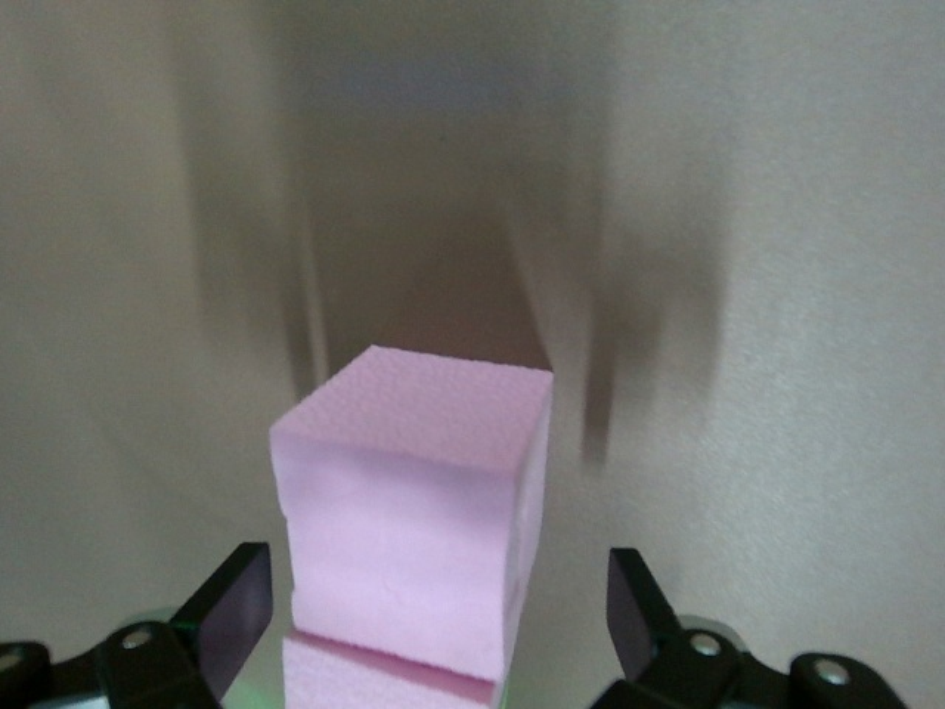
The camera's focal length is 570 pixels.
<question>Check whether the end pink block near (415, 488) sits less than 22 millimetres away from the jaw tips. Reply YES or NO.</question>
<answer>NO</answer>
